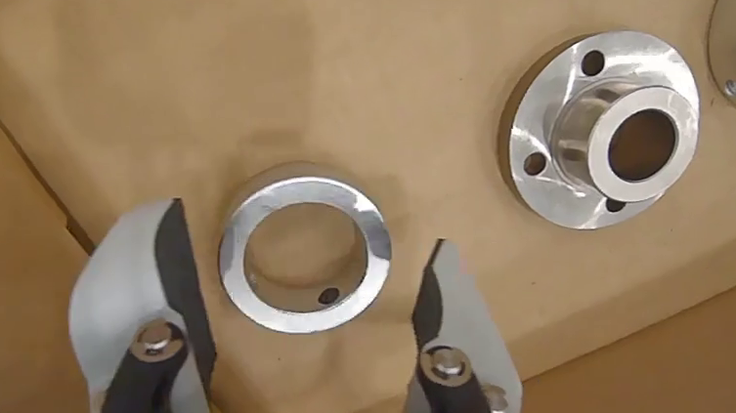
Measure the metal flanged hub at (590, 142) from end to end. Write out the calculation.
Real span ≈ 5.7 cm
Edge pixels: (528, 205), (679, 54)
Apparent span = sqrt((679 - 528)^2 + (205 - 54)^2) = 214 px
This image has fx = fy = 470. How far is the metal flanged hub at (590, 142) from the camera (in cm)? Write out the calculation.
Distance from the camera = focal length * real span / apparent span = 470 * 5.7 / 214 = 12.5 cm
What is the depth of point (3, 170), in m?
0.127
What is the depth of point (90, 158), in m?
0.138
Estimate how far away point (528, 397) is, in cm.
16.8
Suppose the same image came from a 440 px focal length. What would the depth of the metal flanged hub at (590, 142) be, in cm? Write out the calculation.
Distance from the camera = focal length * real span / apparent span = 440 * 5.7 / 214 = 11.7 cm
